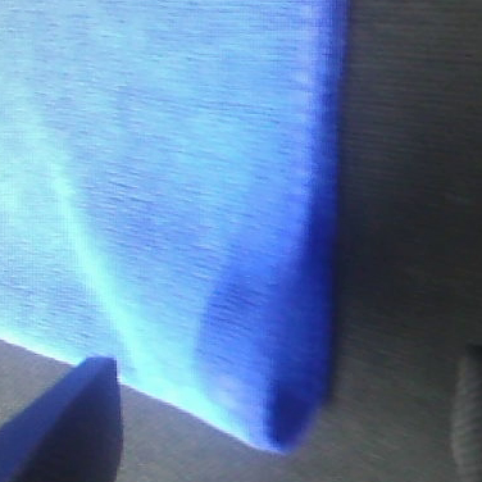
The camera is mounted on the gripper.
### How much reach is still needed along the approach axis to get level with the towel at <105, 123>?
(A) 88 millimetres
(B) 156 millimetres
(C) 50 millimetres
C

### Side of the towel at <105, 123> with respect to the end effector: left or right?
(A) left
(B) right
A

